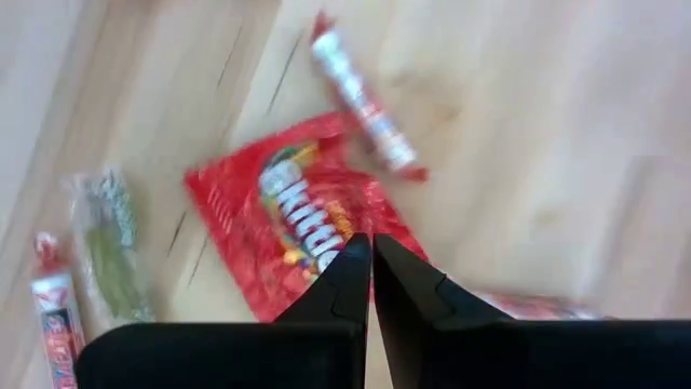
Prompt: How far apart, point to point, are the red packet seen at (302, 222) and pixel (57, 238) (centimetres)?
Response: 9.8

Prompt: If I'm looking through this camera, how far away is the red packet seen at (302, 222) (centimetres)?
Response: 13.8

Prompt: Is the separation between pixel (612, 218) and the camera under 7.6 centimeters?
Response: No

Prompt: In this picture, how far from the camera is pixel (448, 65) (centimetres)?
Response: 15.3

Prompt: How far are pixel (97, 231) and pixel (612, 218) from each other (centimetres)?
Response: 22.7

